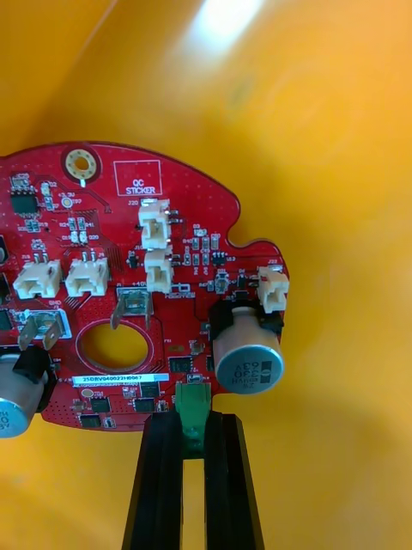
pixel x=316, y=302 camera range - 9.5 cm
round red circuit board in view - yes
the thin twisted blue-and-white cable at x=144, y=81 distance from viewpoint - not in view
